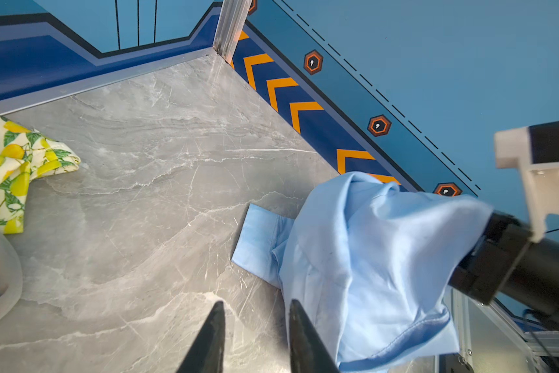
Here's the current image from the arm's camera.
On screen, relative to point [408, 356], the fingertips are higher.
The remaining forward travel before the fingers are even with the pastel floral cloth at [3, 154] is 166 millimeters.
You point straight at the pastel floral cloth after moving 270 millimeters to the left and 12 millimeters up.
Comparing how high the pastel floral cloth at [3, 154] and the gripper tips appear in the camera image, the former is higher.
